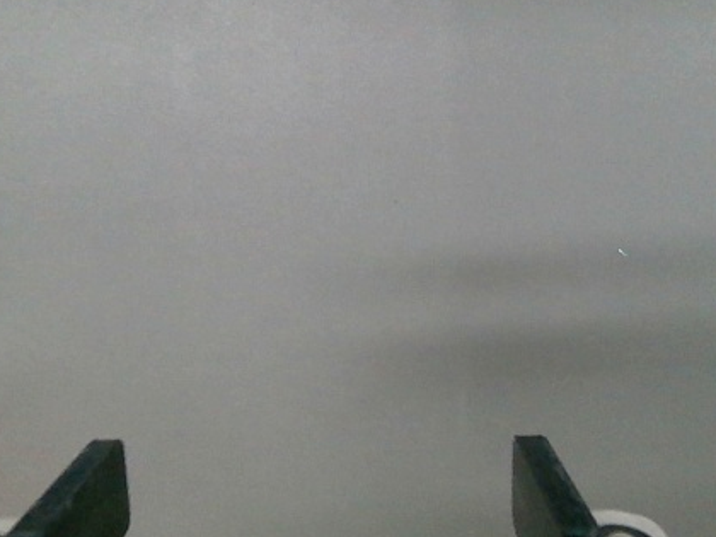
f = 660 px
- Let me know whether the surface at (456, 473) is farther from the camera than 140cm. Return a boolean.
= false
- Find the distance between the surface at (246, 363) and the camera. Measure in centimeters. Leave out the unit.
= 56.3
- Out of the surface at (507, 503) and the surface at (558, 98), which one is the farther away?
= surface at (507, 503)
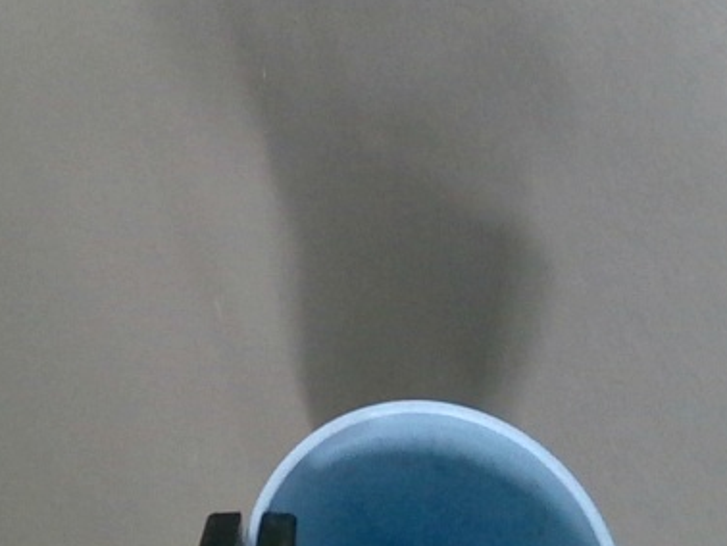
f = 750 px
- Let me know whether the surface at (635, 433) is farther from the camera than 10cm. Return a boolean.
= true
- Find the distance between the surface at (102, 504) and the camera. Measure in centimeters. Leave out the unit.
= 34.3
- Out of the surface at (50, 81) and the surface at (20, 300), which one is the farther away?
= surface at (20, 300)
